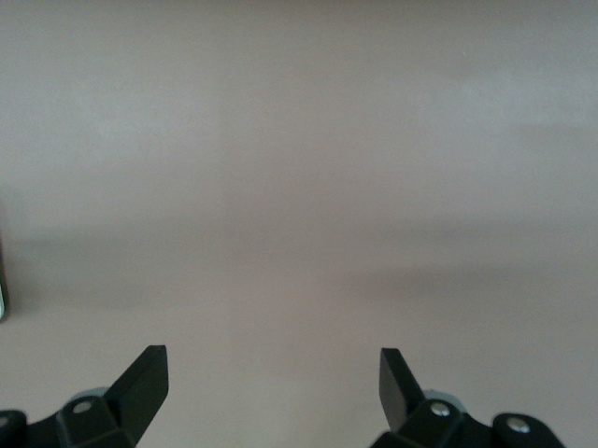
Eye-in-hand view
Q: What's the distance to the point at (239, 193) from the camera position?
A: Approx. 54.4 centimetres
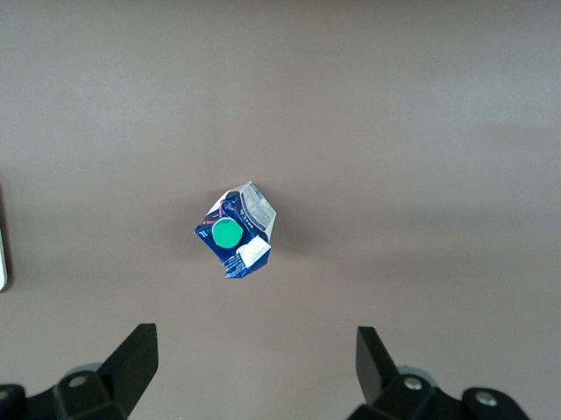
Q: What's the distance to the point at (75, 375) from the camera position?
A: Approx. 11.1 centimetres
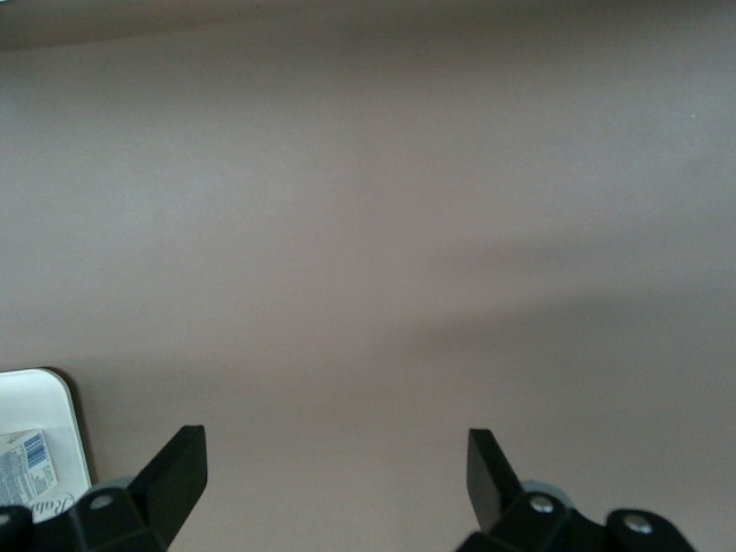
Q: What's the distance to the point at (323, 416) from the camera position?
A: Approx. 50.6 centimetres
